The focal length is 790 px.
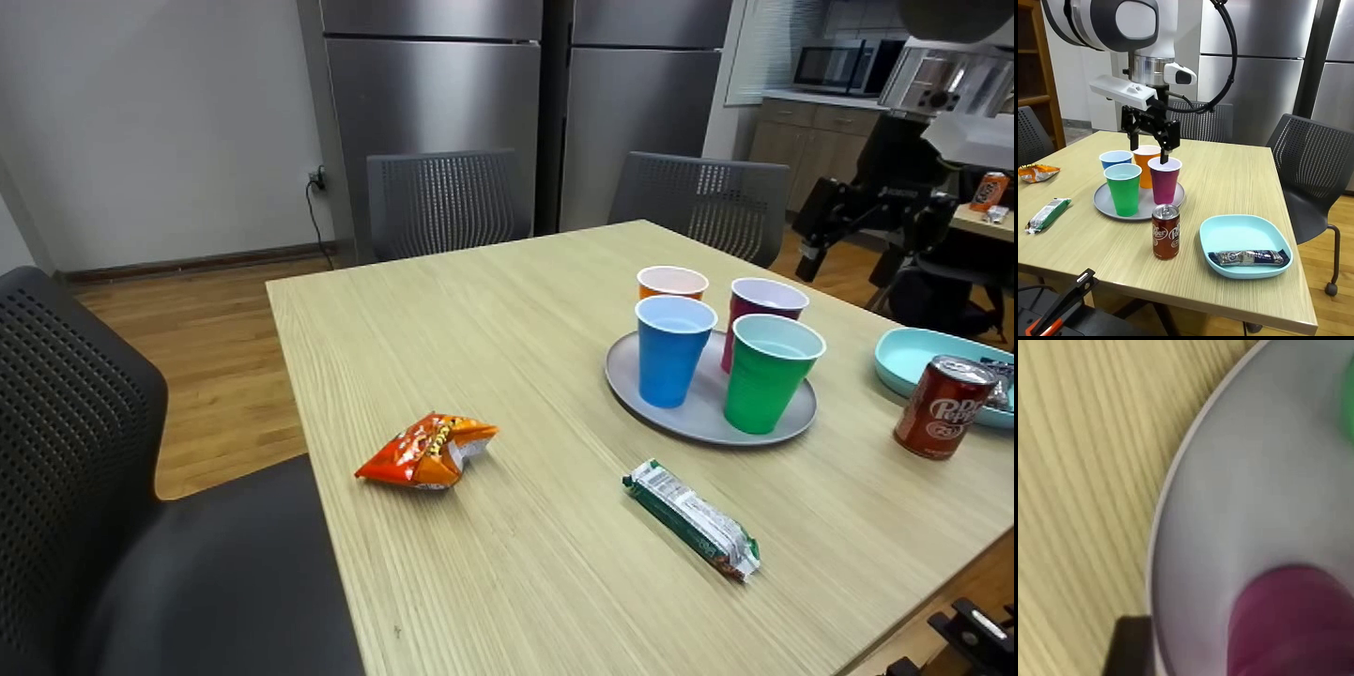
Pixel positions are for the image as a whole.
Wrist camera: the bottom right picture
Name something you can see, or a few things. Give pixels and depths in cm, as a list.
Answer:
- purple cup [1299,639]: 26.0 cm
- round grey plate [1254,467]: 32.5 cm

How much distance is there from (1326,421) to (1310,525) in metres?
0.044

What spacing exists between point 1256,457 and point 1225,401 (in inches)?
1.04

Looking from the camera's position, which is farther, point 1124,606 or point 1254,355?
point 1124,606

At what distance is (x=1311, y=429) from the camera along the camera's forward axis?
1.057 feet

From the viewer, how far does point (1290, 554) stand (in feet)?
1.107

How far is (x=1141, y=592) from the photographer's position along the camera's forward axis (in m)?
0.339

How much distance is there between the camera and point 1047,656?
34.4cm

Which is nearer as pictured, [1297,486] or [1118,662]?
[1118,662]

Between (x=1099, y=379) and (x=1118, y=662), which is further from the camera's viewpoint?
(x=1099, y=379)

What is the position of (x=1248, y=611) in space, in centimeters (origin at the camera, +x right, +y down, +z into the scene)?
(2.5, 4.1, 31.2)

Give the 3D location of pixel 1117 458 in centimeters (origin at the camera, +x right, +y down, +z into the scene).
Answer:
(-2.7, -2.0, 32.1)

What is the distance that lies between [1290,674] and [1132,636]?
0.344 feet

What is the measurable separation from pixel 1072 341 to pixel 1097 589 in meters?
0.102

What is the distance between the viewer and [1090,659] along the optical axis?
0.346 m

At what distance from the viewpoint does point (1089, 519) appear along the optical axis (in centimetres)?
32.6

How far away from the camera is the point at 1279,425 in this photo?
12.63 inches

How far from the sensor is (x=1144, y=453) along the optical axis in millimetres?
321
